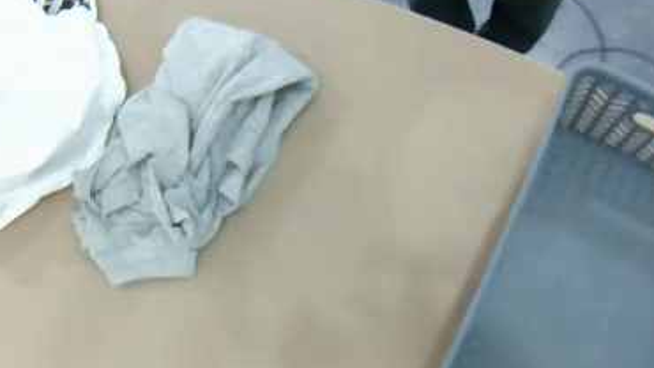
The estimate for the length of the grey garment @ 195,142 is 263 mm.
